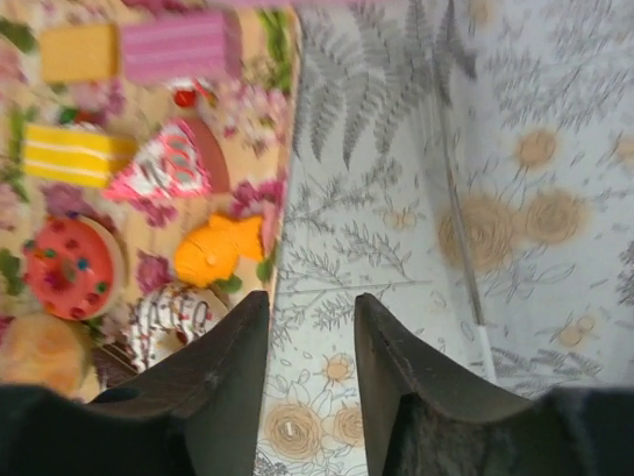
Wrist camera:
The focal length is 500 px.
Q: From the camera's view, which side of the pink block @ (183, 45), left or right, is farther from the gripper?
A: left
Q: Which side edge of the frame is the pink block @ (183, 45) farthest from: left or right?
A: right
